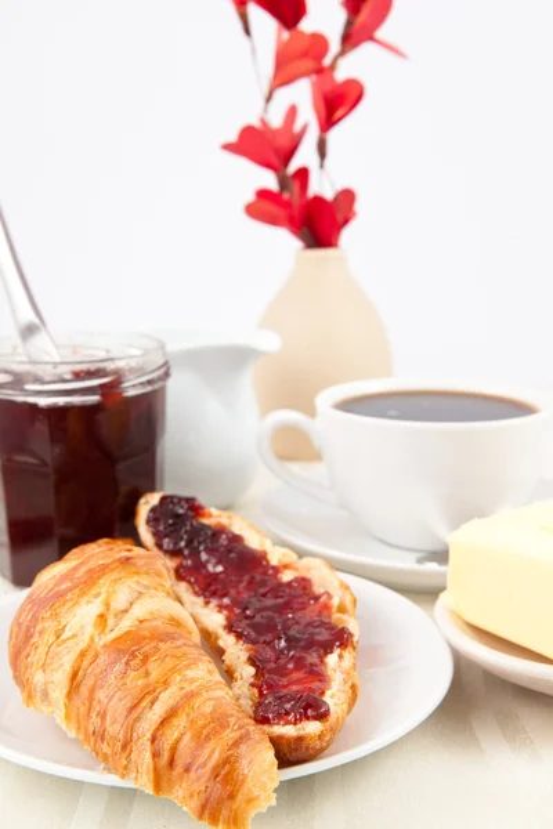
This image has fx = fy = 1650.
* **the red jam spread @ 256,610 span across:** 0.034 metres
* **the croissant half with jam @ 261,619_width:** 0.053 metres
* **which nearer the white ceramic creamer pitcher or the croissant half with jam @ 261,619:** The croissant half with jam
* **closest between the beige ceramic vase and the red jam spread @ 256,610:** The red jam spread
* **the golden croissant @ 140,684 est. width:** 0.056 metres
